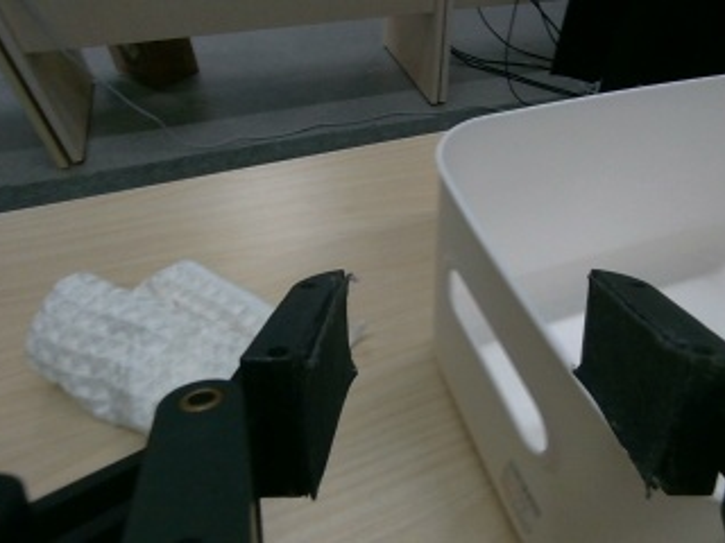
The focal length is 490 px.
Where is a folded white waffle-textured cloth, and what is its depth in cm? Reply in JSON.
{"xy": [130, 333], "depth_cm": 26.8}
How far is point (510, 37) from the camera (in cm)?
211.9
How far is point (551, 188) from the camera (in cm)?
27.2
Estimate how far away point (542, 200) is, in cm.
27.5
